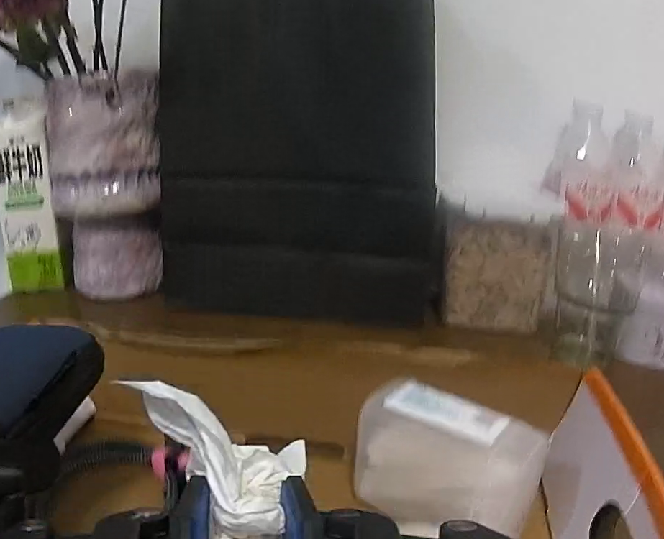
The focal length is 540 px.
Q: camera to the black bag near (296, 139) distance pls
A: Roughly 0.465 m.
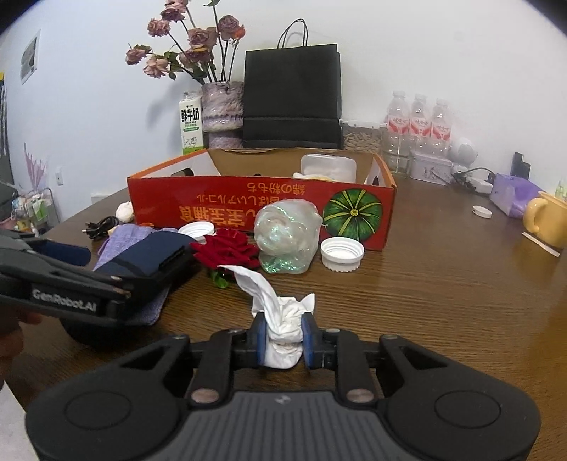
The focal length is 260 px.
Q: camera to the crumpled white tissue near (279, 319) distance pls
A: Roughly 0.135 m.
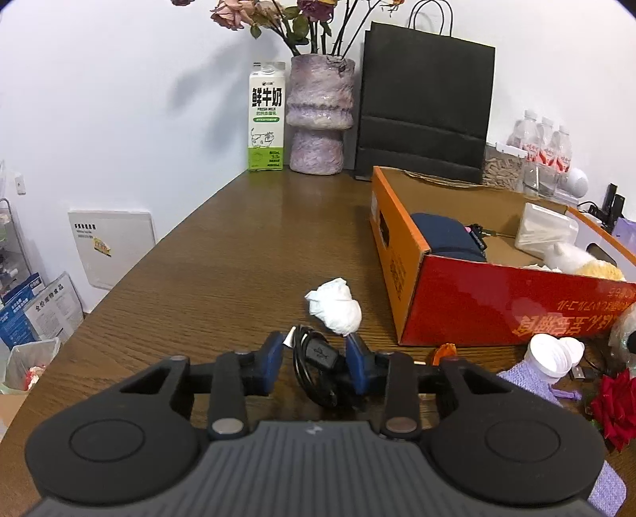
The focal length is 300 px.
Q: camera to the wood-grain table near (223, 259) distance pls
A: Roughly 0.282 m.
